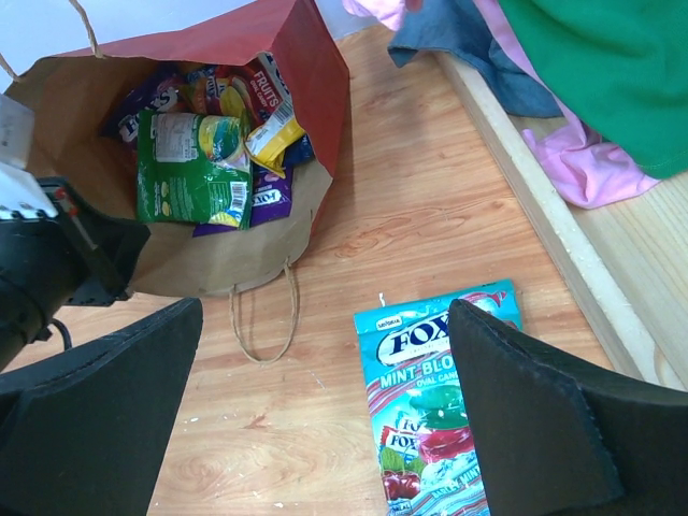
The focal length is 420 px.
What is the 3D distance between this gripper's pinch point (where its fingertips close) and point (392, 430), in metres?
0.196

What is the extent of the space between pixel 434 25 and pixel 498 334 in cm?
41.1

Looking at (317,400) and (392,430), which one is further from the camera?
(317,400)

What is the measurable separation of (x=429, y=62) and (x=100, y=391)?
501 millimetres

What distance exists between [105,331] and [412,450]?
0.418 meters

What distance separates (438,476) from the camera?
28.0cm

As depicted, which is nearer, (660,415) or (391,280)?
(660,415)

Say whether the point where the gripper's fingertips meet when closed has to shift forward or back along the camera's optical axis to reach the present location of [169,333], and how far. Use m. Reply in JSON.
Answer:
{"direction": "back", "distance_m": 0.026}

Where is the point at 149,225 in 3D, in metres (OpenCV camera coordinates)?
(-0.244, -0.038, 0.532)

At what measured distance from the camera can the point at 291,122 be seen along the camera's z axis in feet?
1.457

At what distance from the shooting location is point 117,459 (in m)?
0.095

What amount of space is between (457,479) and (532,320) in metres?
0.130

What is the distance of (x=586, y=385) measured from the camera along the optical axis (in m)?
0.074

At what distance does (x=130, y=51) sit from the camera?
31.6 centimetres

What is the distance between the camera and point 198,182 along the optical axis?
47.9 centimetres

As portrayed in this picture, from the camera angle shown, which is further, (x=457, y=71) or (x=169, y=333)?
(x=457, y=71)

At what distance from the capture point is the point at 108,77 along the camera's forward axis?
46.3cm

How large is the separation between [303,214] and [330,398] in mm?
188

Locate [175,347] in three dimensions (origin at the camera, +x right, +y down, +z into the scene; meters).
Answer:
(-0.051, 0.028, 0.128)

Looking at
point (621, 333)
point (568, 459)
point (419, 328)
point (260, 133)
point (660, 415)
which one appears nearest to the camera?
point (660, 415)

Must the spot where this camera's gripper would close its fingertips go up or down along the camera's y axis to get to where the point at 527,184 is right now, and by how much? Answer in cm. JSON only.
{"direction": "up", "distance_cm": 7.3}

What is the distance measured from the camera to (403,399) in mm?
312

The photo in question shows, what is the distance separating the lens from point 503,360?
0.332 feet

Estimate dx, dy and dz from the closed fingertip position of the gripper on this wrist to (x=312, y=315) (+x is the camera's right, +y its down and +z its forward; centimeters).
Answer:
(-2.1, 3.9, 25.7)

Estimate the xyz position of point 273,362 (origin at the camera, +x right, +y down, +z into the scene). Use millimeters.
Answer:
(-65, 103, 401)

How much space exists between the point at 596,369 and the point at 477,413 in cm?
4.3

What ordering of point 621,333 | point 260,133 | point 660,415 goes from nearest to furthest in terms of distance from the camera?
point 660,415
point 621,333
point 260,133
